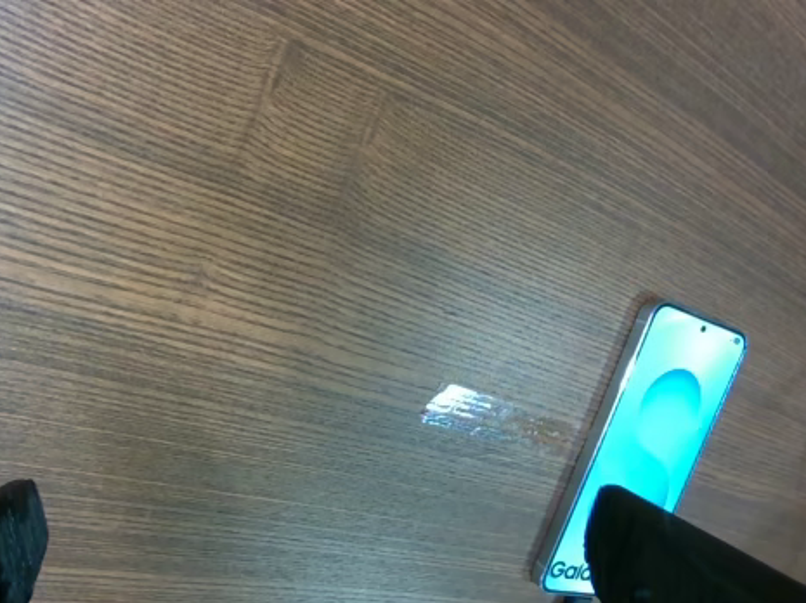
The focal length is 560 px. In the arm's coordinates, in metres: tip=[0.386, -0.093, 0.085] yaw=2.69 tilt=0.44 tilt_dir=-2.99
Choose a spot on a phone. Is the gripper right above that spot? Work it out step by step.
Phone: pixel (680, 361)
Going straight down, the gripper lands at: (214, 354)
Offset right in the image ~ 0.212 m
Offset up in the image ~ -0.022 m
Image right, in the arm's axes = (cos(yaw), sin(yaw)) = (cos(2.69), sin(2.69)) = (-0.900, 0.436)
Image up, in the arm's axes = (-sin(yaw), cos(yaw)) = (-0.436, -0.900)
Move = offset right * image right + offset up * image up = 0.212 * (-0.900, 0.436) + (-0.022) * (-0.436, -0.900) = (-0.181, 0.112) m
Target = tip + move = (0.386, -0.093) + (-0.181, 0.112) = (0.205, 0.019) m
Distance to move = sqrt((-0.181)**2 + 0.112**2) = 0.213 m
Lined up (within 0.02 m)? 0.213 >= 0.02, so no
